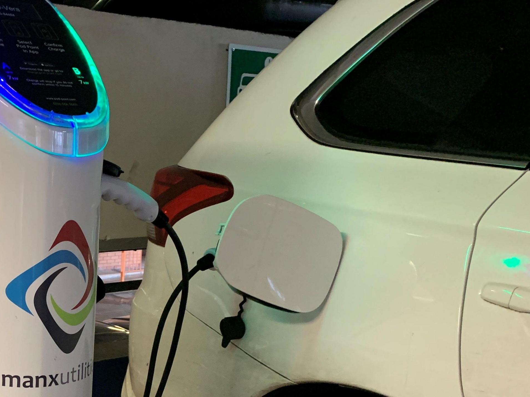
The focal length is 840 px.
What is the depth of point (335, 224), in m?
1.310
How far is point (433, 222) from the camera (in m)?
1.227
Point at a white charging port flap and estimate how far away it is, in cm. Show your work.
Position in the image: (279, 253)
Endpoints: (225, 229), (334, 277)
Span in pixels = √((334 − 225)² + (277 − 229)²) = 119 px
Real span ≈ 18.6 cm
Distance = focal length × real span / span in pixels = 840 × 18.6 / 119 = 131.3 cm
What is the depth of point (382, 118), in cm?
134.9
